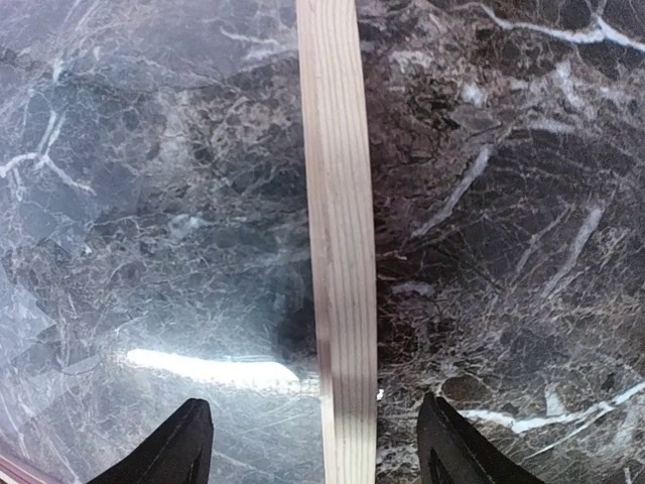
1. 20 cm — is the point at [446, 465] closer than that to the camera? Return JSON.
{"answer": true}
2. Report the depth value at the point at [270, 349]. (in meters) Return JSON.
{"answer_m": 0.126}
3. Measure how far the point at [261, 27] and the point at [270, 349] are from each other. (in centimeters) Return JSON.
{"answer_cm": 12.4}
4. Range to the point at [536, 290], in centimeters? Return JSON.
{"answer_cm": 10.9}
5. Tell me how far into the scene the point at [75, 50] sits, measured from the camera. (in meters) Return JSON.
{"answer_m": 0.129}
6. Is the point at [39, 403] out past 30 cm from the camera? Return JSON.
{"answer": false}
